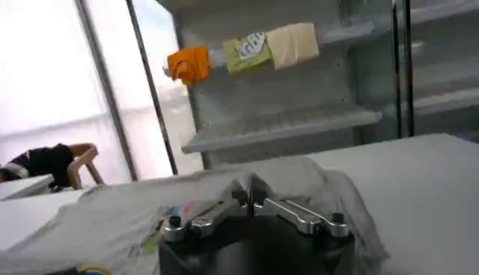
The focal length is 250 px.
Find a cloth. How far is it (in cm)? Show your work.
Position in the image: (292, 39)
Endpoints: (271, 50), (316, 38)
Size in pixels = sqrt((316 - 271)^2 + (50 - 38)^2) = 47 px
Real size: about 18.6 cm
Depth = focal length * real size / size in pixels = 250 * 18.6 / 47 = 98.9 cm
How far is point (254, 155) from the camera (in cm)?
151.5
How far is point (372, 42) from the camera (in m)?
1.044
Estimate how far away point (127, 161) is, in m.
1.914
